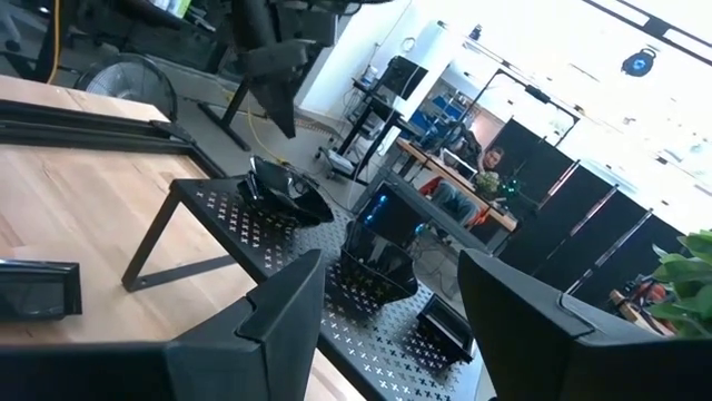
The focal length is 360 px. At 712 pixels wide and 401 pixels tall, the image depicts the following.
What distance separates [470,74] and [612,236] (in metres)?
2.65

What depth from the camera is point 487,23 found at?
4589mm

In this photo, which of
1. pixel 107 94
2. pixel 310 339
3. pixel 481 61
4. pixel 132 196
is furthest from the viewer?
pixel 481 61

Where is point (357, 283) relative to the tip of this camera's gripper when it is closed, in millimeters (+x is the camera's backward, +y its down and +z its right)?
(-241, 62, -16)

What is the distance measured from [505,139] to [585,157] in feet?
3.27

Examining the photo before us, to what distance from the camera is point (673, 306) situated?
13.60 inches

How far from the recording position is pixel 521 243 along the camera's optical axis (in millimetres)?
4654

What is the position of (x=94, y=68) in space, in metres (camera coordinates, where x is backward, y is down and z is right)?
(-1.617, -0.597, -1.220)

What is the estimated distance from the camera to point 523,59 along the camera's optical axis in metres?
4.48

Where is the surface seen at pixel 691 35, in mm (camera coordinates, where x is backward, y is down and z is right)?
(-2375, -1095, 2178)

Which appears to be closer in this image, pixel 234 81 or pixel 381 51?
pixel 234 81

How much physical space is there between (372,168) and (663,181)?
331.0 cm

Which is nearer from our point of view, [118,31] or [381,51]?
[118,31]

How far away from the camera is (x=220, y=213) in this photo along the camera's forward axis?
0.32 meters

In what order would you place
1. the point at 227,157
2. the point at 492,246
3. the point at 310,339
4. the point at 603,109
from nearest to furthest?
the point at 310,339, the point at 227,157, the point at 492,246, the point at 603,109

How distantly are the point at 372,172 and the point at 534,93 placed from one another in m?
1.78

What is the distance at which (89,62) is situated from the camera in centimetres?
259.4

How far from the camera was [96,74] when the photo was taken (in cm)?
160.0

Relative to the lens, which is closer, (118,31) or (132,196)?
(132,196)

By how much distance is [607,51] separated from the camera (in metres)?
4.09

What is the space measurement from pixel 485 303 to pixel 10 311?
365 millimetres

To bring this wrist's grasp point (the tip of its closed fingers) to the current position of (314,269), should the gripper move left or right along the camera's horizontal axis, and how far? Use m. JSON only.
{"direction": "left", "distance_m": 0.023}

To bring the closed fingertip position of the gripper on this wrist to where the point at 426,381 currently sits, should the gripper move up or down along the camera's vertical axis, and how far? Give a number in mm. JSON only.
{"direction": "down", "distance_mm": 129}

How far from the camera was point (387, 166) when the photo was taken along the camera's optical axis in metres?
3.40

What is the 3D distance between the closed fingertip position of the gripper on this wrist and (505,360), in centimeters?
4.0

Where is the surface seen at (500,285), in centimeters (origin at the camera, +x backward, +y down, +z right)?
(-8.0, 1.9, 3.1)

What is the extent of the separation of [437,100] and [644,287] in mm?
2973
